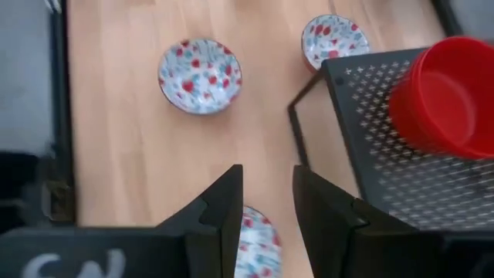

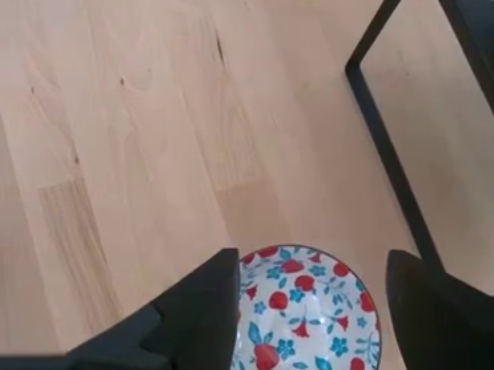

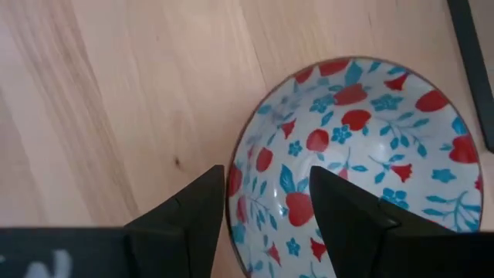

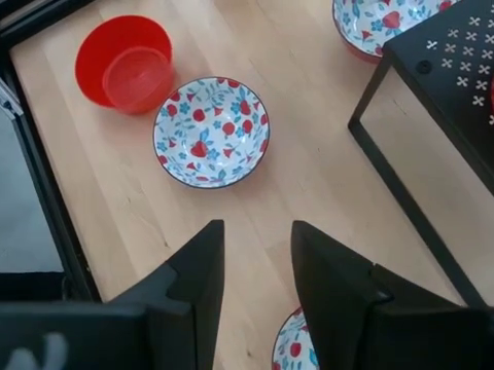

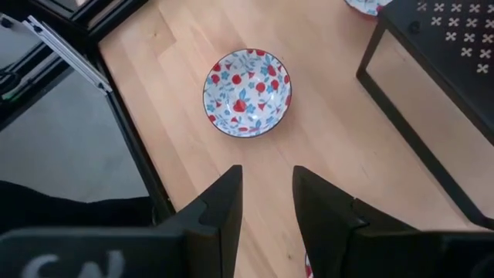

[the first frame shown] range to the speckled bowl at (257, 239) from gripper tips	27.8 centimeters.
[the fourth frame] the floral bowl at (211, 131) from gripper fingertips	29.1 centimeters.
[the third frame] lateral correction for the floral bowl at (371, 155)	Right by 6.5 centimeters.
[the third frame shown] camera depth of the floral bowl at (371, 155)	15.0 centimeters.
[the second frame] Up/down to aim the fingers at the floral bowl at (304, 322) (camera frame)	Down.
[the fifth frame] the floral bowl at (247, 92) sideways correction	Left by 0.8 centimeters.
